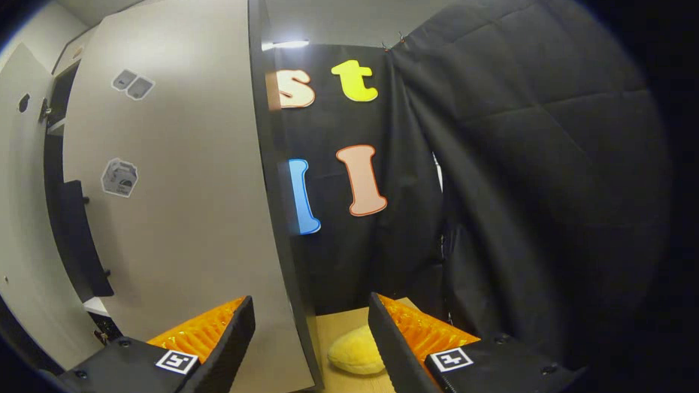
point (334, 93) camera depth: 92.9 cm.
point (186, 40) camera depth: 17.7 cm.
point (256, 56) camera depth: 21.8 cm.
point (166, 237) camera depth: 19.1 cm.
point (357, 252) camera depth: 89.4 cm.
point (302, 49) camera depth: 91.9 cm.
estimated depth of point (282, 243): 24.6 cm.
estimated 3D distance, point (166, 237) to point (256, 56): 25.2 cm.
